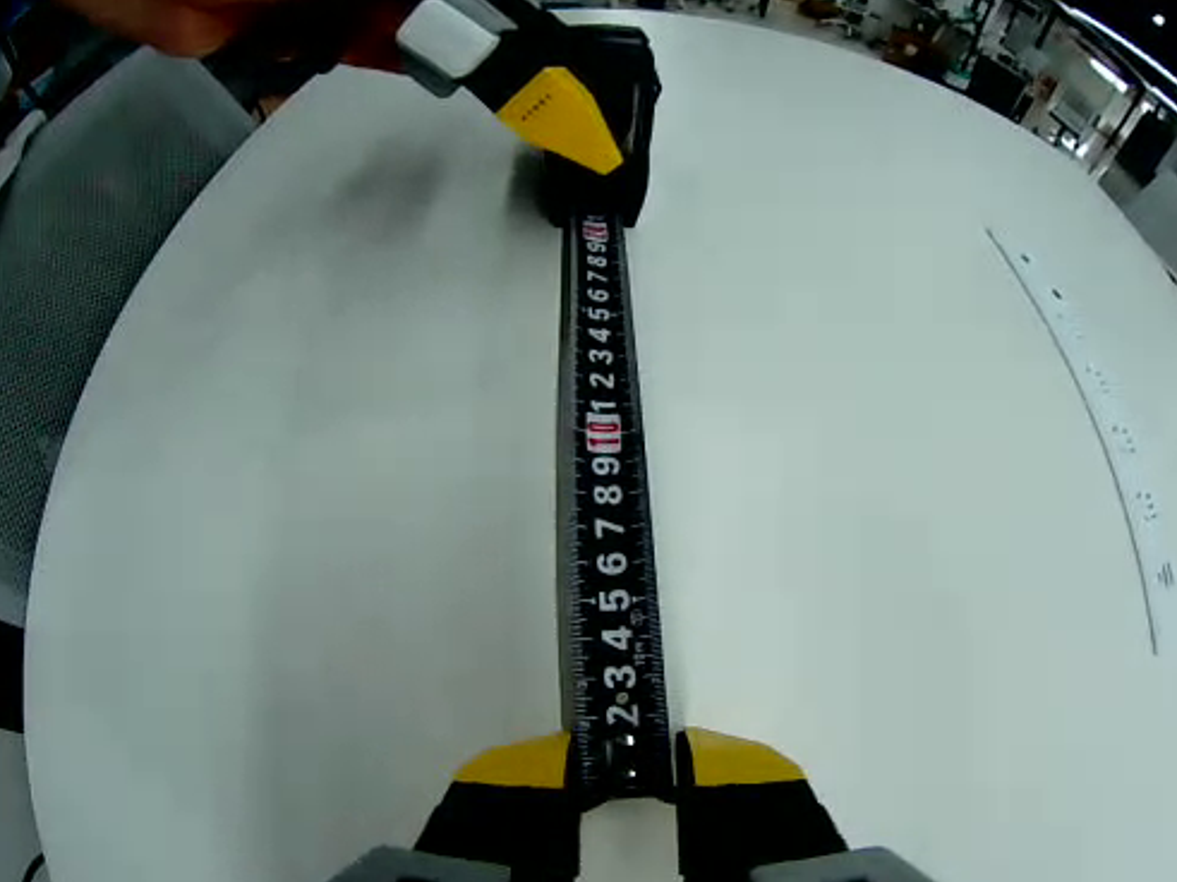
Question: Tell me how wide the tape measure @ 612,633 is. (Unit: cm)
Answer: 2.4 centimeters

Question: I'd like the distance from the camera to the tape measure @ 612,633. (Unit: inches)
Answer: 4.7 inches

